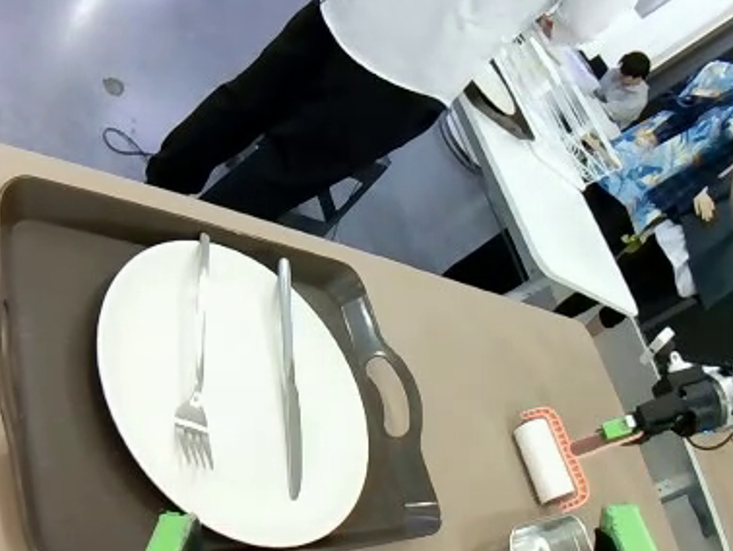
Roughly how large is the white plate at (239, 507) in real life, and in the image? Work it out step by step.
Real span ≈ 25.3 cm
Edges: (143, 251), (320, 538)
Span in the image = √((320 - 143)² + (538 - 251)²) = 337 px
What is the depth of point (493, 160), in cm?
140.1
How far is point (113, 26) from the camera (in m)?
1.786
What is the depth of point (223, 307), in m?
0.557
